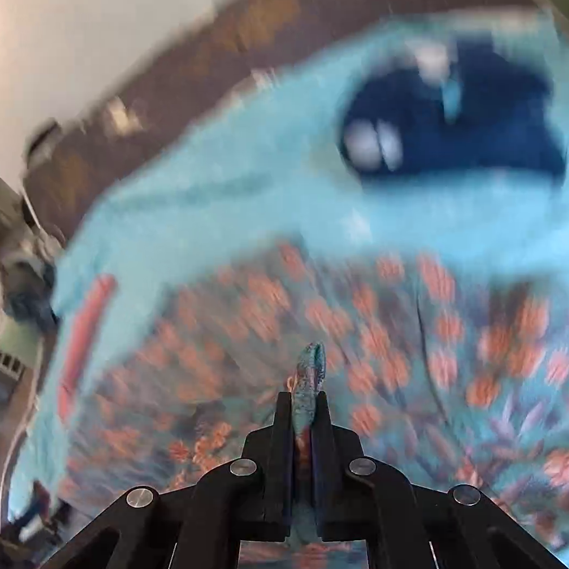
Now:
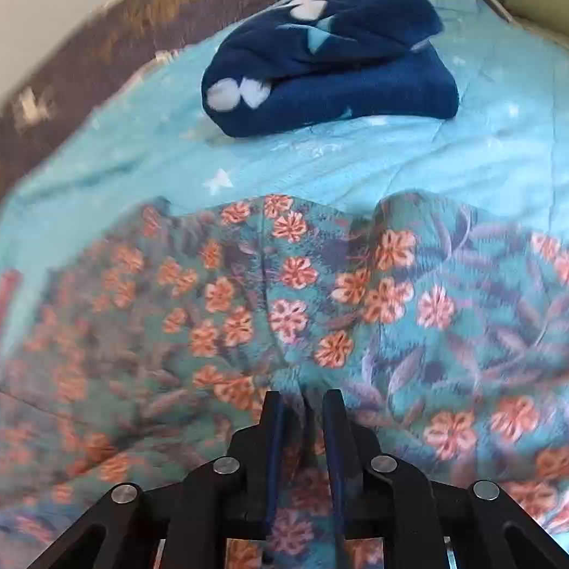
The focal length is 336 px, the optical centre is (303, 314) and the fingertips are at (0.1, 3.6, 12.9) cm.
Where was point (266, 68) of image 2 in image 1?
[399, 120]
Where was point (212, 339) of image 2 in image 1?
[370, 379]
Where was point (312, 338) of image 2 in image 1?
[462, 385]
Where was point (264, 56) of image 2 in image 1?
[398, 109]
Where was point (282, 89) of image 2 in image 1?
[412, 139]
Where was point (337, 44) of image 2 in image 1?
[467, 106]
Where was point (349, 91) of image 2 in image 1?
[475, 149]
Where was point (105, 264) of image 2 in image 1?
[239, 293]
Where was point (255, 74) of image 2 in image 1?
[390, 125]
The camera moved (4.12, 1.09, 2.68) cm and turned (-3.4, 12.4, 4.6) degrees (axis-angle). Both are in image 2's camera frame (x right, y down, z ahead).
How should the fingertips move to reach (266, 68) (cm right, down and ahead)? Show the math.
In image 1: (399, 120)
Lens distortion: too large to triangulate
Depth by eye ~ 19.5 cm
Right of the camera ~ -2.7 cm
Down from the camera ~ -17.9 cm
From the fingertips = (right, down, depth) - fingertips = (-2.7, -17.9, 19.5) - (0.1, 3.6, 12.9) = (-2.8, -21.5, 6.6) cm
Between the fingers? no
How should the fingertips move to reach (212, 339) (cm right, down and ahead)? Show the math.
In image 1: (370, 379)
Lens distortion: small
Corrected for the turn = (370, 379) rotated by (3.4, -12.4, -4.6) degrees = (300, 355)
Parallax in x = 300 - 212 = 88 px
Pixels from centre = 300 - 303 = -3 px
Depth = (focal length * move right - pixels from centre * move ahead) / parallax = (336 * 4.12 - (-3) * 2.68) / 88 = (1384.32 - (-8.04)) / 88 = 1392.36 / 88 = 15.8 cm
Right of the camera = (x - centre x) * depth / focal length = (212 - 303) * 15.8 / 336 = -4.3 cm
Down from the camera = (y - centre y) * depth / focal length = (339 - 314) * 15.8 / 336 = 1.2 cm
From the fingertips = (right, down, depth) - fingertips = (-4.3, 1.2, 15.8) - (0.1, 3.6, 12.9) = (-4.4, -2.4, 2.9) cm
Between the fingers? no
